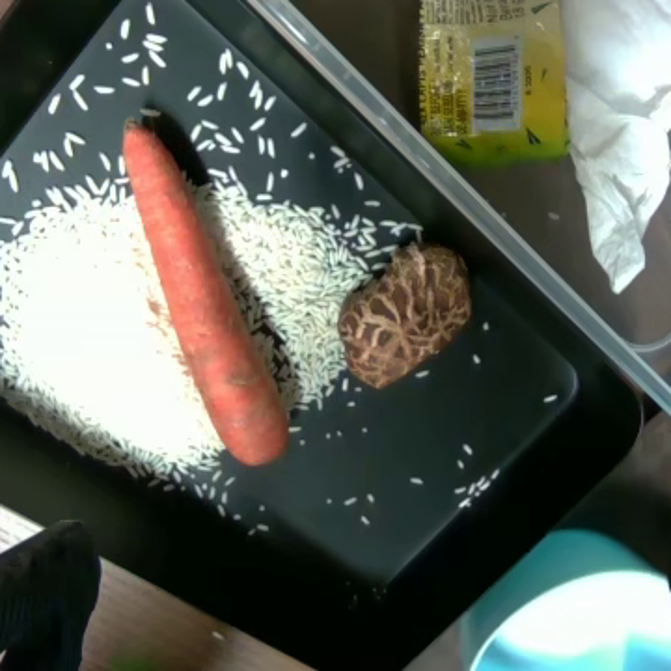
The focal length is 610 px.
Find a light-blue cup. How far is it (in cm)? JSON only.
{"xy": [576, 614], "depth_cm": 33.8}
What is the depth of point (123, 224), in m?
0.230
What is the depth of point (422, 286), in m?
0.237
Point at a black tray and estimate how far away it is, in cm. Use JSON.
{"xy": [345, 589], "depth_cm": 30.8}
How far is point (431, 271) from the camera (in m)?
0.237
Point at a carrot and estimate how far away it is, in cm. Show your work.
Location: (237, 388)
Edges: (125, 134), (269, 461)
Size in the image = sqrt((269 - 125)^2 + (461 - 134)^2) = 357 px
Physical size ≈ 13.2 cm
Depth = focal length * physical size / size in the image = 610 * 13.2 / 357 = 22.6 cm
